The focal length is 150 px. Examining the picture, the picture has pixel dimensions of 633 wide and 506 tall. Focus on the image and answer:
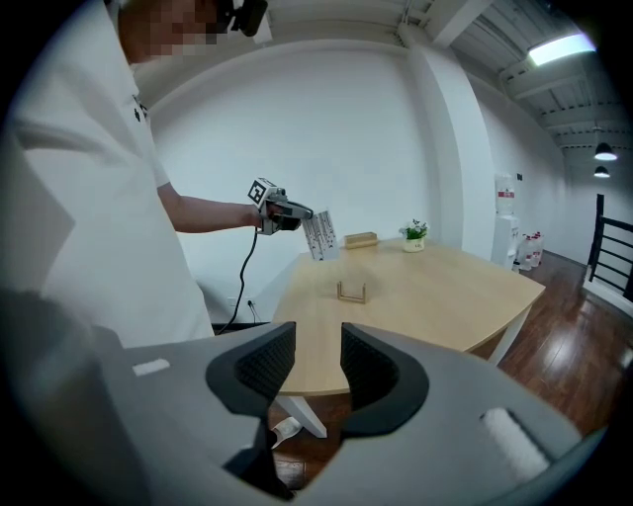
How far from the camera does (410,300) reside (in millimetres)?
426

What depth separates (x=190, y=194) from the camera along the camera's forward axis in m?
1.058

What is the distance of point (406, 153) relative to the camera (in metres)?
0.965

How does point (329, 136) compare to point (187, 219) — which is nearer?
point (187, 219)

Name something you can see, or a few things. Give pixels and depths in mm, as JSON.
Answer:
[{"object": "small wooden card stand", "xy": [352, 293], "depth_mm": 532}]

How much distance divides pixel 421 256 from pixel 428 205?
25.92 inches

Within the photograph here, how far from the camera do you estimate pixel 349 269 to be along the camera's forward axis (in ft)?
2.406

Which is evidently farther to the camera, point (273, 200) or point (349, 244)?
point (349, 244)

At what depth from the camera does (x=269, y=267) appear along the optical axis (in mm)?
1224

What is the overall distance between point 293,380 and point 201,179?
5.001ft

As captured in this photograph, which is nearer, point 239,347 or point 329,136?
point 239,347

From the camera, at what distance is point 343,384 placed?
0.228m

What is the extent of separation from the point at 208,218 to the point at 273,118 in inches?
42.41

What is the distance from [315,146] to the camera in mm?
977

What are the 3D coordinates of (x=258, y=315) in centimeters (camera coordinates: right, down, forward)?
(-59.6, 65.0, 137.0)

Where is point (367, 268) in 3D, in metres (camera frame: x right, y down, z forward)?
(0.241, 0.085, 0.709)

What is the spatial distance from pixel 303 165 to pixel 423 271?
1.025 m

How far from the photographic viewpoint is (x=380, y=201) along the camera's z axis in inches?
42.37
